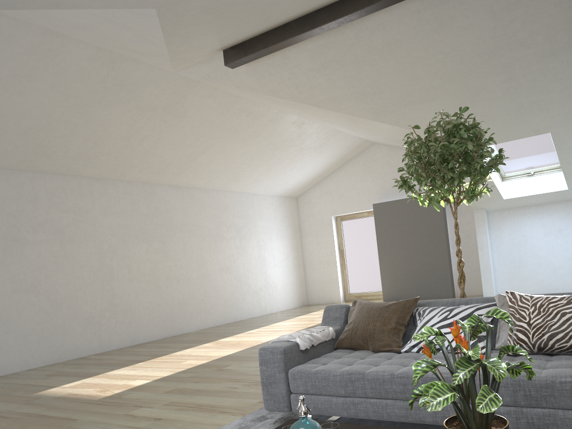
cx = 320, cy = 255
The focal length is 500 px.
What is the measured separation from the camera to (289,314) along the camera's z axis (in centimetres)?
1073

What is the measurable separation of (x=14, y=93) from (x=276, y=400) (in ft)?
16.3

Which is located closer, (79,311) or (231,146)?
(79,311)

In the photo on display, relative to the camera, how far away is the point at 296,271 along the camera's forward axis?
1245cm

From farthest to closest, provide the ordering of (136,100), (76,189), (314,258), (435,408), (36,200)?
(314,258) → (76,189) → (36,200) → (136,100) → (435,408)

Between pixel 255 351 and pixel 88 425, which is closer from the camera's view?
pixel 88 425

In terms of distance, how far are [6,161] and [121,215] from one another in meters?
1.95

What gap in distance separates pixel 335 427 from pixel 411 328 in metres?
1.58

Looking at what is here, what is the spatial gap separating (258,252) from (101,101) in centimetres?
542

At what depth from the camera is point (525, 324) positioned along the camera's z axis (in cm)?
262

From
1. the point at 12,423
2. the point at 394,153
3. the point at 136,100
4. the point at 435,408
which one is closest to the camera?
the point at 435,408

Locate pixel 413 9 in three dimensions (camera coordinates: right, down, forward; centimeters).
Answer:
(97, -255, 514)

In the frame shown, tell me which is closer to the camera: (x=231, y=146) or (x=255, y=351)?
(x=255, y=351)

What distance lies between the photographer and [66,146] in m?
6.92

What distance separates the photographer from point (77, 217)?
764cm

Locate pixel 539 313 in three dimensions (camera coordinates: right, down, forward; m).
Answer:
(1.15, 0.30, 2.60)

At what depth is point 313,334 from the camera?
3.23 meters

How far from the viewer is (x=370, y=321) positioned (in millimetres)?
3267

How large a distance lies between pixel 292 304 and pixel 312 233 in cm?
189

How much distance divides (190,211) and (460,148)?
7228 millimetres

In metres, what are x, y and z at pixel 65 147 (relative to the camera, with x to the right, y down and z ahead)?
(-3.57, -1.51, 6.93)

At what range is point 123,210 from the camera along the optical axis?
27.3 ft

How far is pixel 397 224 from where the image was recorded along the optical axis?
36.1 feet
